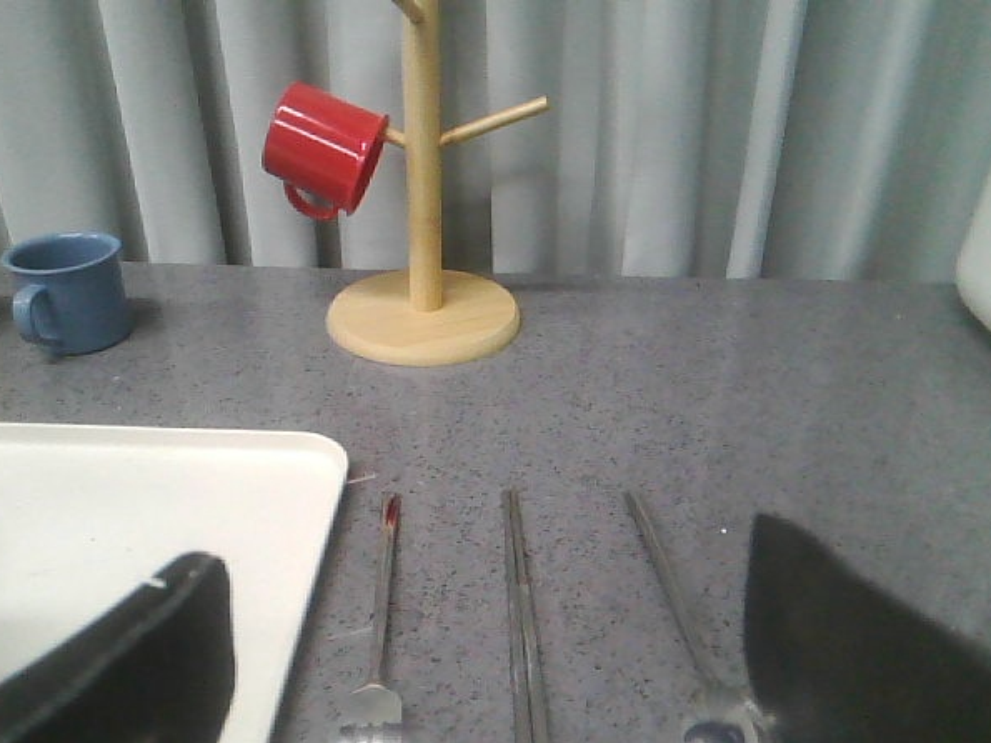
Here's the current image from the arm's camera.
1. From the tips of the fingers, how far forward along the approach axis is the fork at (370, 737)?
0.156 m
2. Does the end effector need a leftward or rightward shift to align with the fork at (370, 737)?
left
3. Would the tray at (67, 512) remain out ahead of the end effector after it moves 0.2 m forward?
yep
4. quick check: the tray left or right of the tool tip
left
5. by how far is the fork at (370, 737) above or below the gripper axis in the wrist cam image
down: 0.173 m
